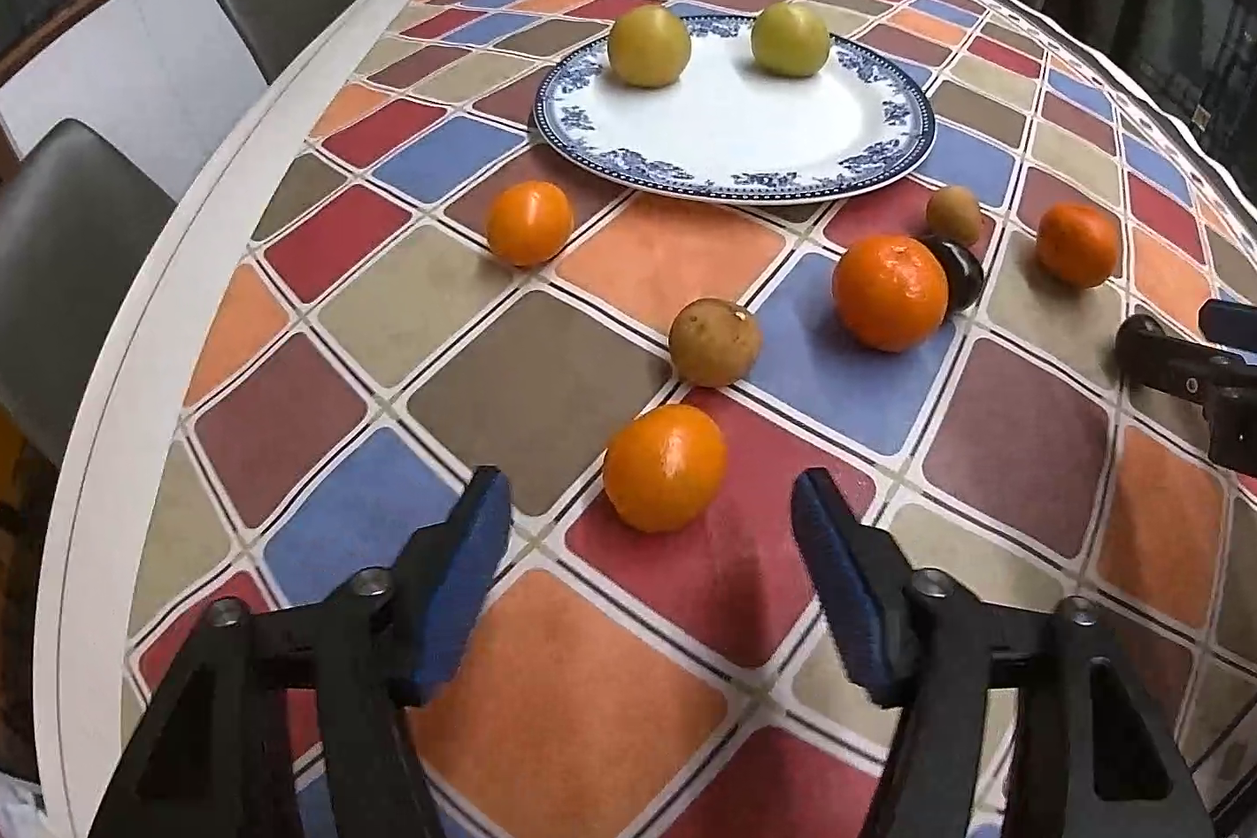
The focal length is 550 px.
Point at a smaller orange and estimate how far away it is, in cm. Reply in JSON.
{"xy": [531, 217], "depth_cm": 19.4}
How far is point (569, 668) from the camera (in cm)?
12.2
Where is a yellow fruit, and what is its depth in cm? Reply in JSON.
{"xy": [649, 42], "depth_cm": 26.7}
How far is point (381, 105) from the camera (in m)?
0.323
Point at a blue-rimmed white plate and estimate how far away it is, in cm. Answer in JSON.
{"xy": [733, 134], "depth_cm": 25.7}
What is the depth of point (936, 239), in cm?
17.8
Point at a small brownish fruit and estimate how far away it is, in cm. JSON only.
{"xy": [713, 341], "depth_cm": 15.8}
